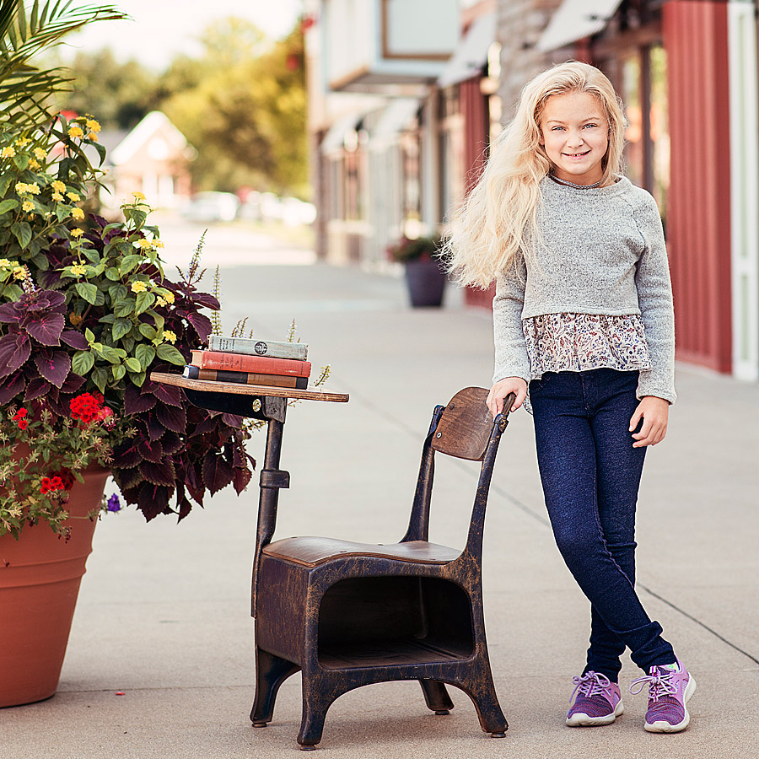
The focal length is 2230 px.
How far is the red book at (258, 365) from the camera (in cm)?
552.4
